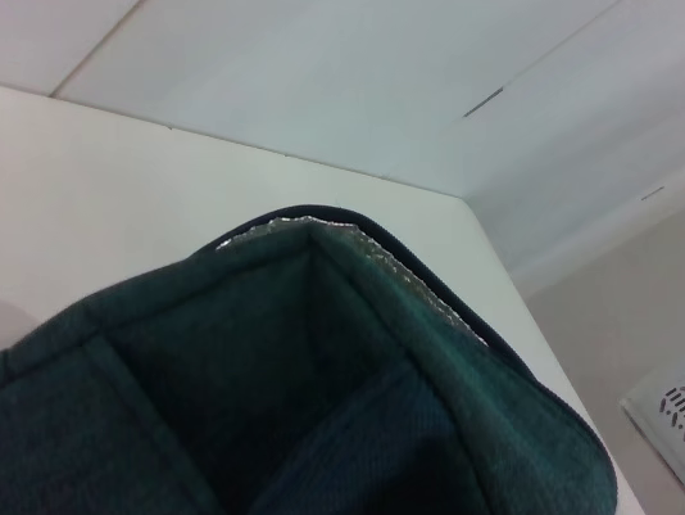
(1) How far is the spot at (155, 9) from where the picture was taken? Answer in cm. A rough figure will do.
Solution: 42
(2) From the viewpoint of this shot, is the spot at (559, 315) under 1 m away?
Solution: no
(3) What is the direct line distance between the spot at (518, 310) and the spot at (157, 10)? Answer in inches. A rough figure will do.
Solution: 23
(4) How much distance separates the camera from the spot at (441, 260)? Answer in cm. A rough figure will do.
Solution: 78
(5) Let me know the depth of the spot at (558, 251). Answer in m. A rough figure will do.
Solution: 1.37
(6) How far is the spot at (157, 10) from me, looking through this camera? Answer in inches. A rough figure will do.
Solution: 16
